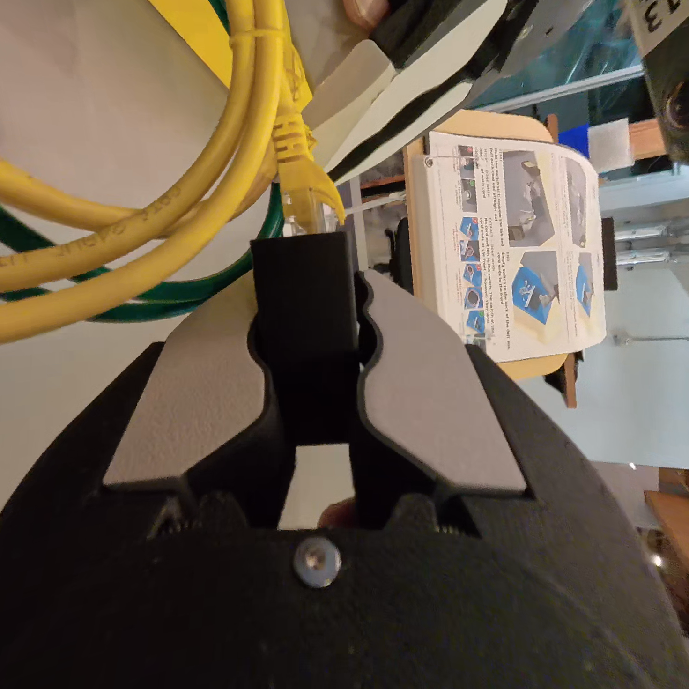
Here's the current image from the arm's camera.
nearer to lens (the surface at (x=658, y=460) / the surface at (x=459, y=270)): surface at (x=459, y=270)
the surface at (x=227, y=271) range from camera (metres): 0.12
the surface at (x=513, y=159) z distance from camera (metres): 0.48
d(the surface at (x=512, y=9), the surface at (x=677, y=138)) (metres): 0.08
